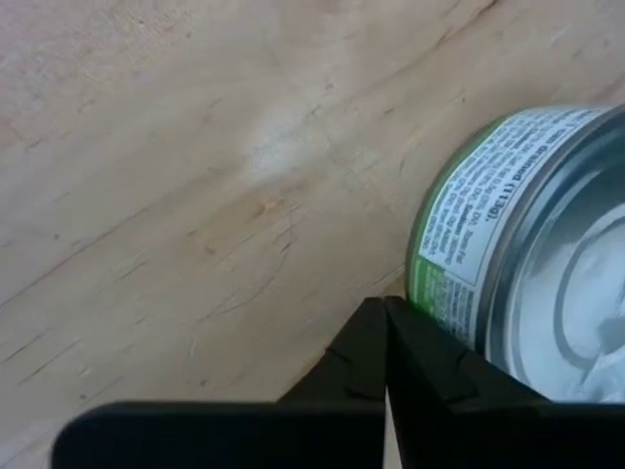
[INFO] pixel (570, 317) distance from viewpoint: 0.096 m
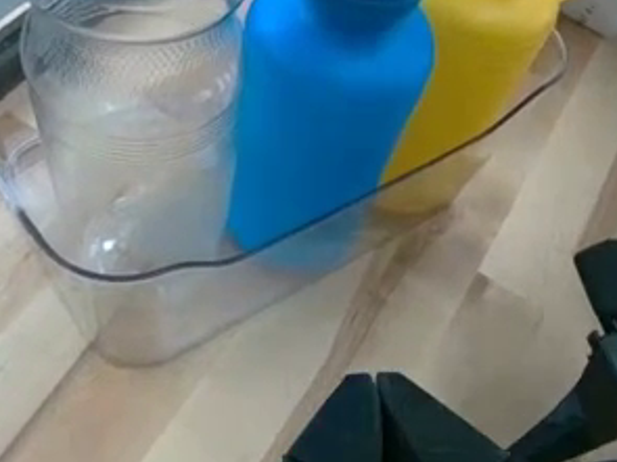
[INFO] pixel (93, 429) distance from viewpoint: 0.289 m
